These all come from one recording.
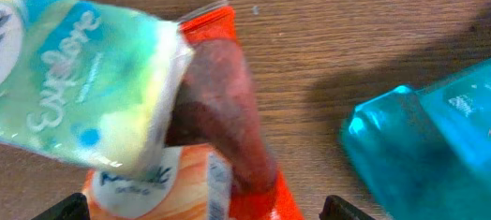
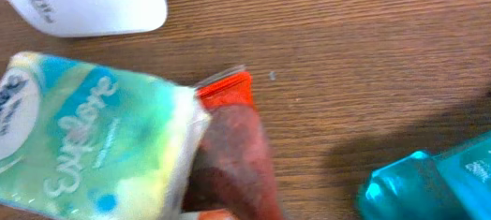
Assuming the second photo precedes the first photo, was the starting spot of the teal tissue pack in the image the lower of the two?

yes

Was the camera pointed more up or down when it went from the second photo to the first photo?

down

